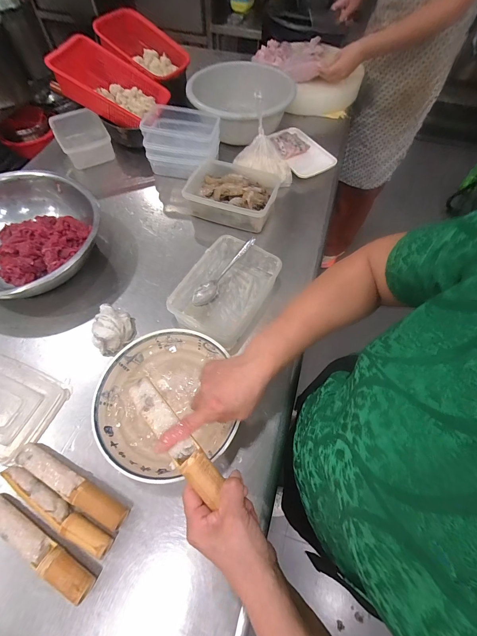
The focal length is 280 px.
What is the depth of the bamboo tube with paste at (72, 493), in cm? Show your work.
Endpoints: (21, 449), (122, 523)
Actual size: about 18.9 cm
Size in pixels = sqrt((122 - 21)^2 + (523 - 449)^2) = 125 px
Depth = focal length * actual size / size in pixels = 280 * 18.9 / 125 = 42.3 cm
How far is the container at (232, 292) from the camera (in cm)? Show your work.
Endpoints: (255, 244), (197, 331)
Actual size: about 21.2 cm
Size in pixels = sqrt((255 - 197)^2 + (331 - 244)^2) = 105 px
Depth = focal length * actual size / size in pixels = 280 * 21.2 / 105 = 56.5 cm
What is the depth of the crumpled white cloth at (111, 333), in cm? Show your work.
Endpoints: (107, 304), (107, 356)
Actual size: about 10.3 cm
Size in pixels = 356 - 304 = 52 px
Depth = focal length * actual size / size in pixels = 280 * 10.3 / 52 = 55.5 cm
